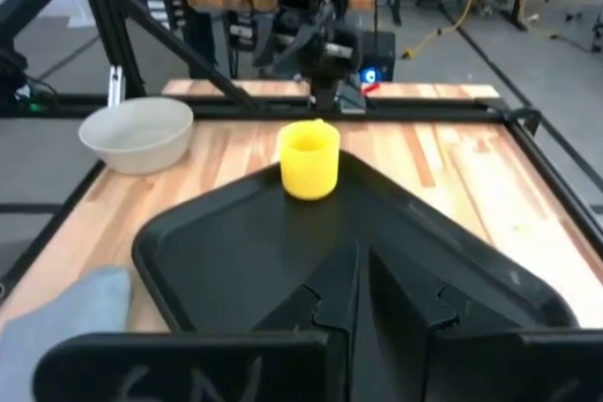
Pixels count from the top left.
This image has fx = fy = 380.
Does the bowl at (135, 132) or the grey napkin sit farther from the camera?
bowl
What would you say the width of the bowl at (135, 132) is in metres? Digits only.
0.166
